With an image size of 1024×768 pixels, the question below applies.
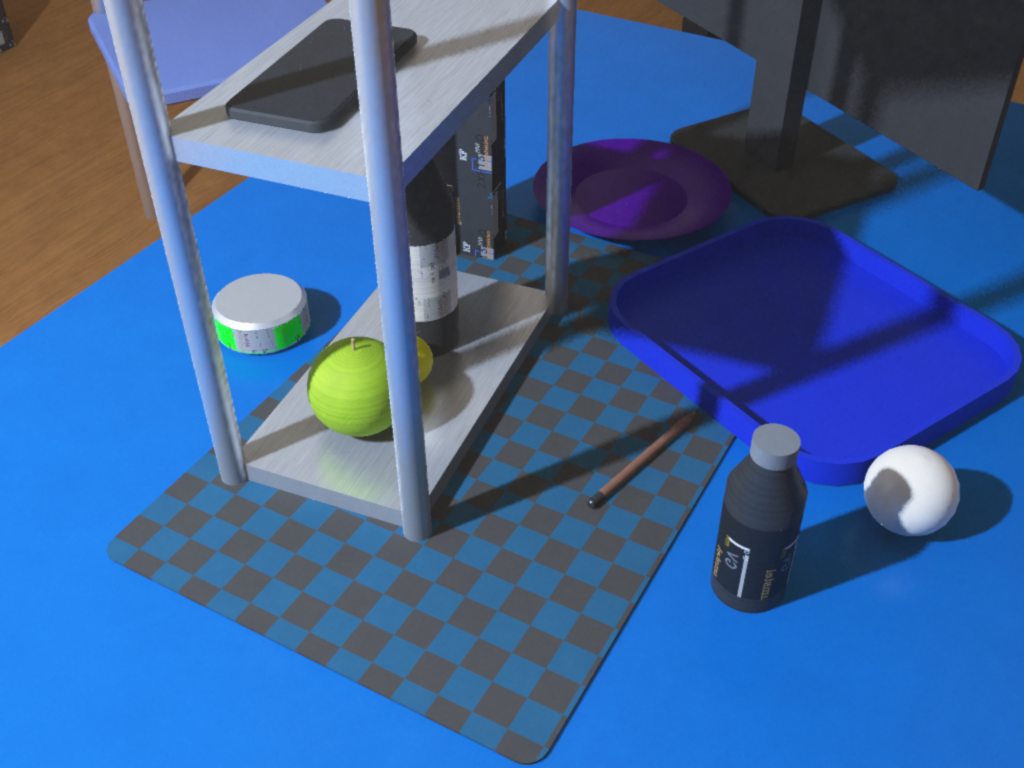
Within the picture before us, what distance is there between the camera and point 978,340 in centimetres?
100.5

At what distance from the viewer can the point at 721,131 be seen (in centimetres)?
129.8

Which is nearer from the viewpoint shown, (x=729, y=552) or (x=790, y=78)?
(x=729, y=552)

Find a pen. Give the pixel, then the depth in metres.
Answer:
(640,461), 0.884 metres

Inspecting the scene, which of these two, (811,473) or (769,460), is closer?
(769,460)

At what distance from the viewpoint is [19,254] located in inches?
92.73

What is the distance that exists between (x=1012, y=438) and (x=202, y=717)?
0.660m

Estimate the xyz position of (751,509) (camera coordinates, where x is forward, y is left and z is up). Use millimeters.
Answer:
(721, -154, -81)

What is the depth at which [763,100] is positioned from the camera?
3.946 feet

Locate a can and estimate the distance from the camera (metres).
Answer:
(261, 314), 0.993 metres

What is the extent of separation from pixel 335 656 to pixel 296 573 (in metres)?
0.081

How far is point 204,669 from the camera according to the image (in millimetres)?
750

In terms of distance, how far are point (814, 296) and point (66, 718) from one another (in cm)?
72.7

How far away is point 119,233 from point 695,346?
1761mm

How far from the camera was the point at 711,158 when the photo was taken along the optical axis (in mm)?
1250

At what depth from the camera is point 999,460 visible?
0.896m

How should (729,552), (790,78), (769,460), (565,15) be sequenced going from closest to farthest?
(769,460)
(729,552)
(565,15)
(790,78)

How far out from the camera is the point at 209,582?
803 millimetres

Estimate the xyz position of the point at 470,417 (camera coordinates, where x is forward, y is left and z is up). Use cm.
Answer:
(91.0, 3.4, -2.7)
